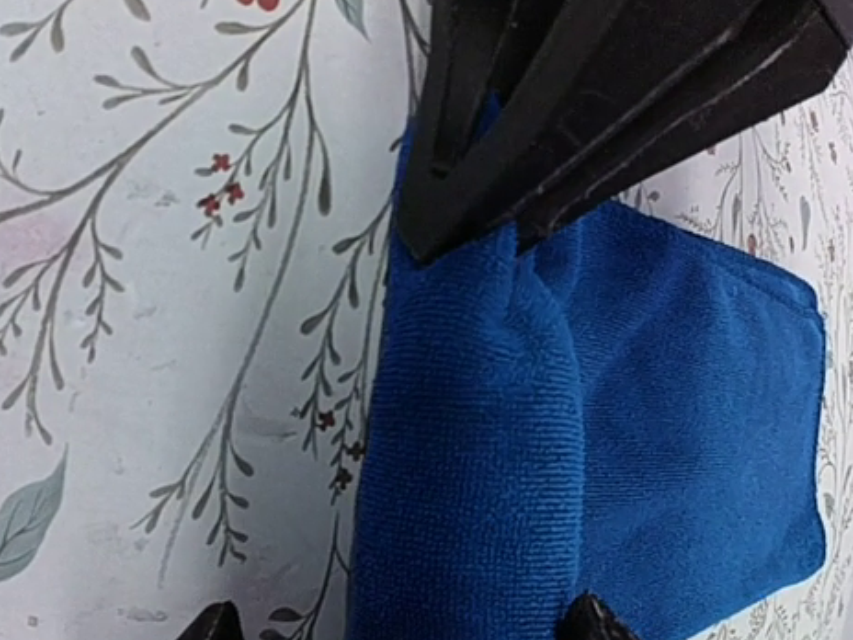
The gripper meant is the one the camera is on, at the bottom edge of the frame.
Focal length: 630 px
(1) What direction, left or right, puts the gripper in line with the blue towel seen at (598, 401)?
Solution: Right.
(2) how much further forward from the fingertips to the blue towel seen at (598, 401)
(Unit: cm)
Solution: 7 cm.
